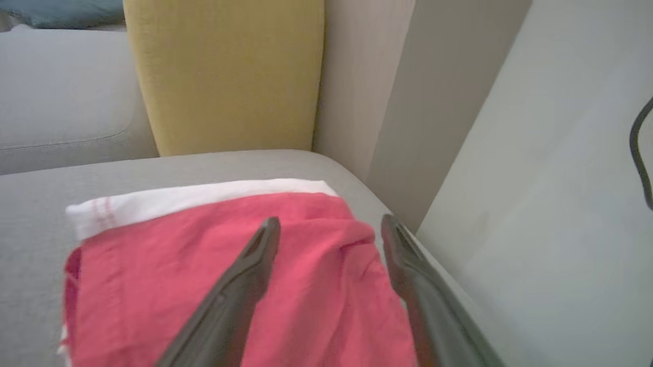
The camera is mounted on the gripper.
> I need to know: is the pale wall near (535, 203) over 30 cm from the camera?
Yep.
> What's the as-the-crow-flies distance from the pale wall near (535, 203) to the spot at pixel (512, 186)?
4.6 cm.
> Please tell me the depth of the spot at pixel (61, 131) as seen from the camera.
40.2 cm.
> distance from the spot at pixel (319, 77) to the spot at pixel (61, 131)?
45.4 cm.
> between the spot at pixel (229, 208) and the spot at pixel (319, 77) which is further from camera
The spot at pixel (319, 77).
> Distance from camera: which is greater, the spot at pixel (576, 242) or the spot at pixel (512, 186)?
The spot at pixel (512, 186).
